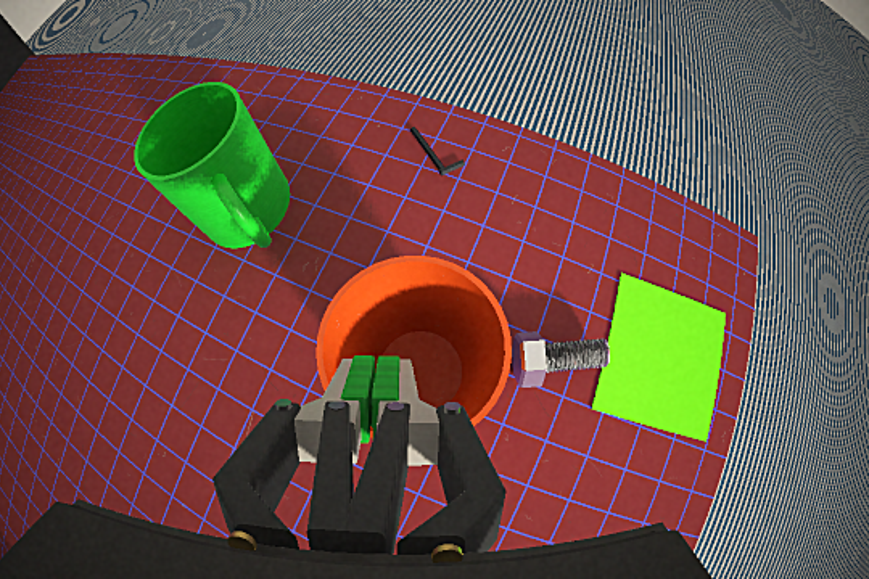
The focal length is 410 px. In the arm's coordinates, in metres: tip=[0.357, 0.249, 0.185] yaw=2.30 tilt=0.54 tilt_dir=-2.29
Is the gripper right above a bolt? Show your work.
Bolt: pixel (554, 357)
Going straight down, the gripper lands at: (402, 396)
Offset right in the picture ≈ 0.097 m
Offset up in the picture ≈ 0.020 m
Picture right, in the arm's axes = (cos(yaw), sin(yaw)) = (cos(2.30), sin(2.30)) = (-0.666, 0.746)
Picture up, in the arm's axes = (-sin(yaw), cos(yaw)) = (-0.746, -0.666)
Move = offset right * picture right + offset up * picture up = 0.097 * (-0.666, 0.746) + 0.020 * (-0.746, -0.666) = (-0.080, 0.059) m
Target = tip + move = (0.357, 0.249) + (-0.080, 0.059) = (0.277, 0.308) m
Length of the move = sqrt((-0.080)^2 + 0.059^2) = 0.099 m
Lined up (within 0.02 m)? 0.099 >= 0.02, so no
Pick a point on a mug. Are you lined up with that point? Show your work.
Mug: pixel (232, 161)
Going straight down, the gripper lands at: (402, 396)
Offset right in the picture ≈ -0.100 m
Offset up in the picture ≈ 0.131 m
Picture right, in the arm's axes = (cos(yaw), sin(yaw)) = (cos(2.30), sin(2.30)) = (-0.666, 0.746)
Picture up, in the arm's axes = (-sin(yaw), cos(yaw)) = (-0.746, -0.666)
Move = offset right * picture right + offset up * picture up = -0.100 * (-0.666, 0.746) + 0.131 * (-0.746, -0.666) = (-0.031, -0.162) m
Target = tip + move = (0.357, 0.249) + (-0.031, -0.162) = (0.326, 0.087) m
Length of the move = sqrt((-0.031)^2 + (-0.162)^2) = 0.165 m
Lined up (within 0.02 m)? 0.165 >= 0.02, so no
